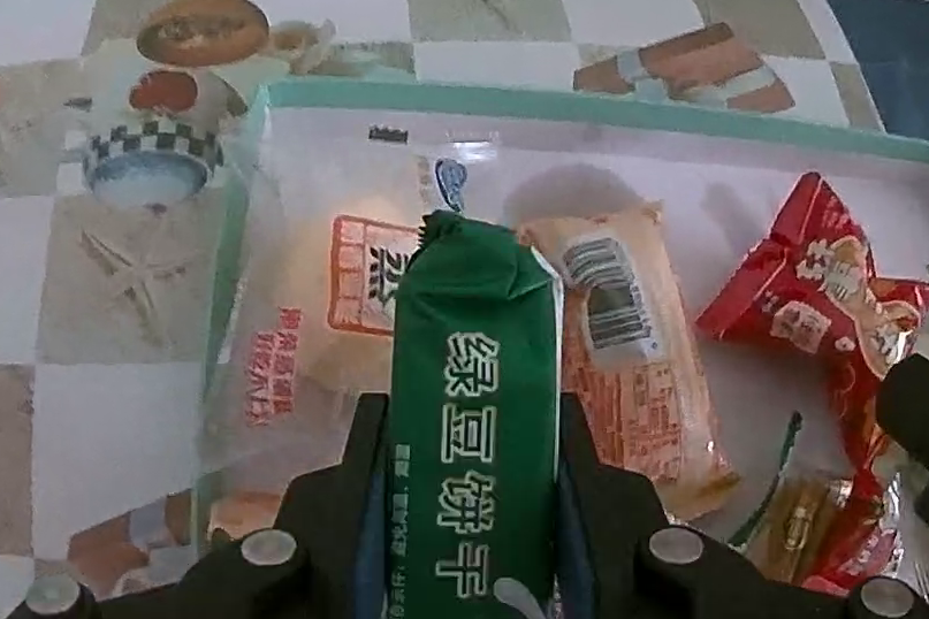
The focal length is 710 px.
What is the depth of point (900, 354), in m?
0.19
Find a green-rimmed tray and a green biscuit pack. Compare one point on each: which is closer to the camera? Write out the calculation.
Green-rimmed tray: at (866, 146), depth ≈ 25.4 cm
Green biscuit pack: at (471, 434), depth ≈ 9.6 cm
Depths: 9.6 < 25.4
Closer: green biscuit pack
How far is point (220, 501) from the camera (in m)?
0.16
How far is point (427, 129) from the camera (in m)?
0.24
